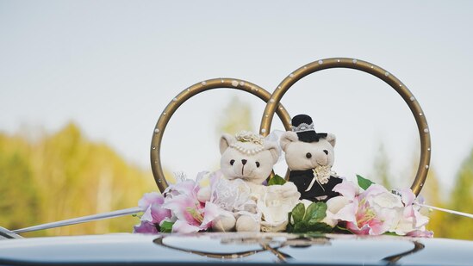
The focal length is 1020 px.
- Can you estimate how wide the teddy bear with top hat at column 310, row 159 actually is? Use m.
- Around 0.09m
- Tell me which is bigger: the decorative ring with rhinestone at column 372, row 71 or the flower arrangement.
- The flower arrangement
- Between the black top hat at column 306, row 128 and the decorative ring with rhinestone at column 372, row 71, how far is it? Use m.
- Around 0.34m
